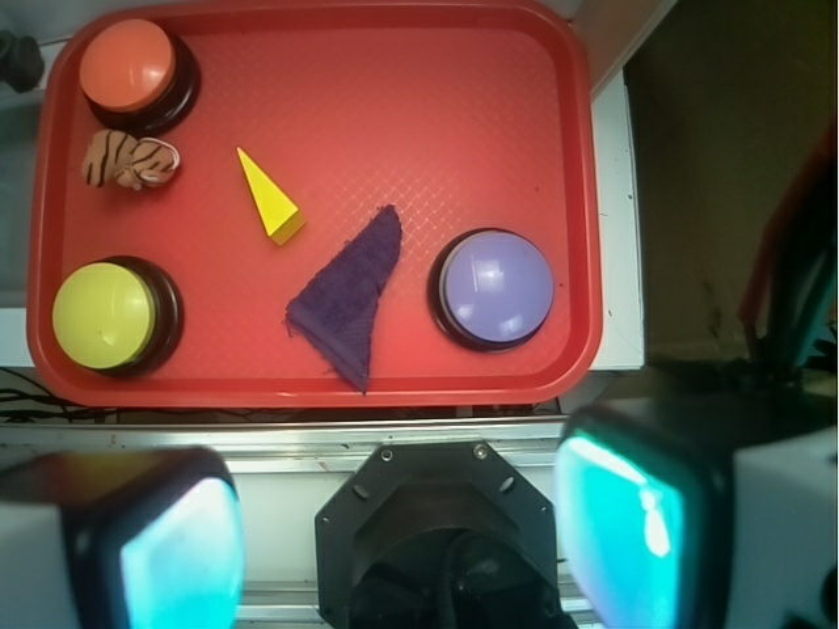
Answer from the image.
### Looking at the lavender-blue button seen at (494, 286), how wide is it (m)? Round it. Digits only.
0.08

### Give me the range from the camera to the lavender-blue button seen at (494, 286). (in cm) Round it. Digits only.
28

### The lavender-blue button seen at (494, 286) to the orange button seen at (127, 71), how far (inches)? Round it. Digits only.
11

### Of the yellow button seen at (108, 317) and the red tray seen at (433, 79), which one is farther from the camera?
red tray

